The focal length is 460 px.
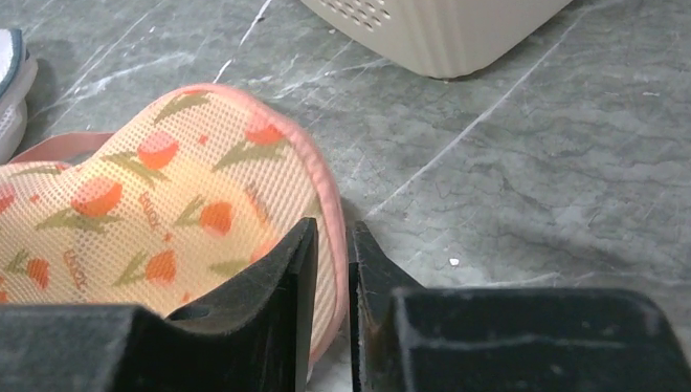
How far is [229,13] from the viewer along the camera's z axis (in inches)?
13.92

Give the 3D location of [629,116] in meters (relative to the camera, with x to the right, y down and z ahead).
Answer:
(0.141, -0.039, 0.221)

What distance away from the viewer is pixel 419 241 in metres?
0.234

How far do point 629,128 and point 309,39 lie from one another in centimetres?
20.5

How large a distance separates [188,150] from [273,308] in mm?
194

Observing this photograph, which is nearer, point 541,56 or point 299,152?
point 299,152

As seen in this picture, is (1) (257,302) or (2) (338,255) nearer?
(1) (257,302)

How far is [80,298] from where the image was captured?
24.6 cm

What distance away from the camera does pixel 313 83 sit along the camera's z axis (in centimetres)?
29.7

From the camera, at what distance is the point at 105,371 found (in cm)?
3.2

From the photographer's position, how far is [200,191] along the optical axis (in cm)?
24.3

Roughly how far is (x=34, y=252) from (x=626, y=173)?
30.8 cm

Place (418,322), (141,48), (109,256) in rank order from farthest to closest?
(141,48) > (109,256) > (418,322)

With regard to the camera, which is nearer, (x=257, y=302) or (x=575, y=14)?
(x=257, y=302)

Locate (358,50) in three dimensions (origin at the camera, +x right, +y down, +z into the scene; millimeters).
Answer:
(9, -96, 295)

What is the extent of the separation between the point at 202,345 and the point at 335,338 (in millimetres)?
193

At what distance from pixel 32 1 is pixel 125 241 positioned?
1.263 ft

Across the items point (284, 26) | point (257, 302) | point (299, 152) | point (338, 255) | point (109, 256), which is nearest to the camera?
point (257, 302)

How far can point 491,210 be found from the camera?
0.745ft

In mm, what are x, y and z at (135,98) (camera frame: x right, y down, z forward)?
(-165, -77, 353)

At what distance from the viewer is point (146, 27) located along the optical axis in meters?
0.383

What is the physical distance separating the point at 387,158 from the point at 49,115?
307 millimetres

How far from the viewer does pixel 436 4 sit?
0.197 m
